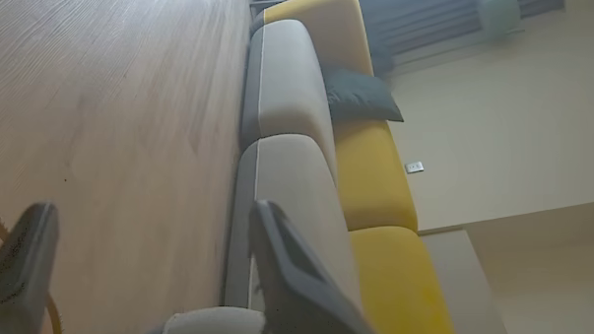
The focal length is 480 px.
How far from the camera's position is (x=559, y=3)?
164.36 inches

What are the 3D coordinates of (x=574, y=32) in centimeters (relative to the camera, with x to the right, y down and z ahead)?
(193.3, -97.1, 399.9)

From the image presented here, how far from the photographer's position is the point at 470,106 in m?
3.521

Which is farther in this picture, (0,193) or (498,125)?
(498,125)

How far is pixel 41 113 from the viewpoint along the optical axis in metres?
0.772

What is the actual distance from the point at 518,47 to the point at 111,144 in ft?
11.979

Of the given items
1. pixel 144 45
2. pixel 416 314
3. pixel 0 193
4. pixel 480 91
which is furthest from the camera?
pixel 480 91

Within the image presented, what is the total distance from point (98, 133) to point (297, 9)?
94.62 inches

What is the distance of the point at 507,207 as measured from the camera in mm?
2781

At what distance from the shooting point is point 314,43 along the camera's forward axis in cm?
317.7

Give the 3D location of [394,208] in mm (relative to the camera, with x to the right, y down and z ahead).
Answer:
(422, 188, 2399)

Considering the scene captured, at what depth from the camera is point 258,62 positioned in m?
2.599

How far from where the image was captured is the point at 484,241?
2853 millimetres

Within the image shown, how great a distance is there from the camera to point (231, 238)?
164.8 centimetres

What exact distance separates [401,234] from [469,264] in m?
0.531

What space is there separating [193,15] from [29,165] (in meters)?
1.330

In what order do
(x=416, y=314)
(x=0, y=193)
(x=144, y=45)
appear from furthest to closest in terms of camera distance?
(x=416, y=314), (x=144, y=45), (x=0, y=193)

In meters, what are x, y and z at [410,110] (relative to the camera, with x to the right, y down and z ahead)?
(0.736, -0.385, 3.592)

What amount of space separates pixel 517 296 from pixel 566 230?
41.7 centimetres

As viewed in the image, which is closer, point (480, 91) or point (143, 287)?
point (143, 287)

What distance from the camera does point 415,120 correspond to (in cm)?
351.1

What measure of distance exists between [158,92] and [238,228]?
53.7 cm

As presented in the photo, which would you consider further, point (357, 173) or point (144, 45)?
point (357, 173)
